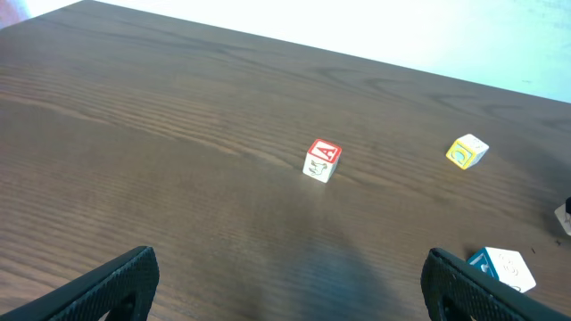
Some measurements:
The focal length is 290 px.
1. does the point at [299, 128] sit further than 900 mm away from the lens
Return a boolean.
False
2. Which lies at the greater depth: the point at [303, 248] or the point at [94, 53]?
The point at [94, 53].
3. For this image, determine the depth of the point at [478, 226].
307 mm.
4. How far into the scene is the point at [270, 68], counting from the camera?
496 mm.
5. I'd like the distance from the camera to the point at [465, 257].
278 mm.
